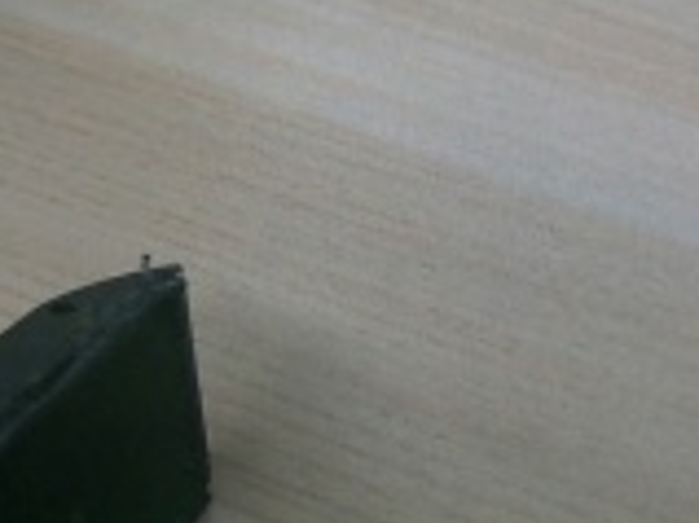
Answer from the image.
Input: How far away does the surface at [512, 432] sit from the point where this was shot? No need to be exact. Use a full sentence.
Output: The camera sees the surface at [512, 432] at a depth of 4 inches.
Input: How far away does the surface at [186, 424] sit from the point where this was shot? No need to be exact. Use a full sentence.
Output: The camera sees the surface at [186, 424] at a depth of 3 inches.
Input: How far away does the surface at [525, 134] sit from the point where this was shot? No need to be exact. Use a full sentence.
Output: The camera sees the surface at [525, 134] at a depth of 4 inches.
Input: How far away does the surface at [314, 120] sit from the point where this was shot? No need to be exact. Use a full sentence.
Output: The camera sees the surface at [314, 120] at a depth of 5 inches.
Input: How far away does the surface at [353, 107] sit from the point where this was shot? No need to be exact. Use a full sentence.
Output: The camera sees the surface at [353, 107] at a depth of 5 inches.
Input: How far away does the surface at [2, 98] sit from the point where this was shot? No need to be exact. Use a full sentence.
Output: The camera sees the surface at [2, 98] at a depth of 5 inches.
